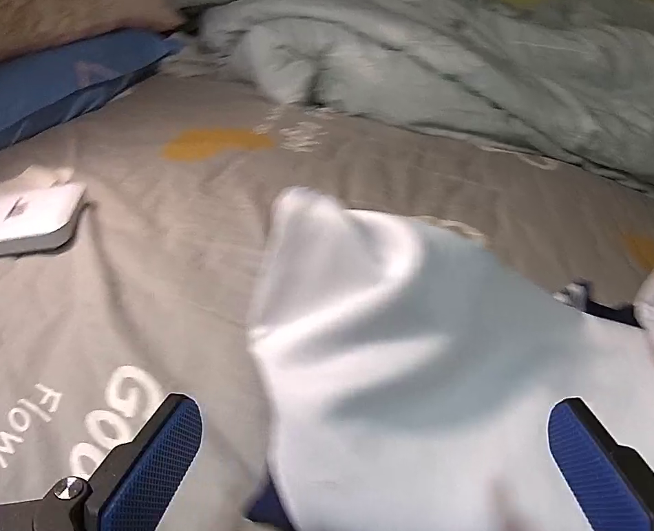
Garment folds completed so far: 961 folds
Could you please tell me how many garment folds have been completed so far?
961 folds
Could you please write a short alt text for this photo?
A two-jawed gripper hovers over a white piece of fabric lying on a bed.
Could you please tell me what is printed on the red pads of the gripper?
The gripper pads are blue, not red.
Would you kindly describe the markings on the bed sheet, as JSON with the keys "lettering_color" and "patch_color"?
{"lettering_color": "white", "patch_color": "yellow-orange"}
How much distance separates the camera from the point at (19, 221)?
27.9 cm
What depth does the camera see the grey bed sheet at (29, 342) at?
21.2 cm
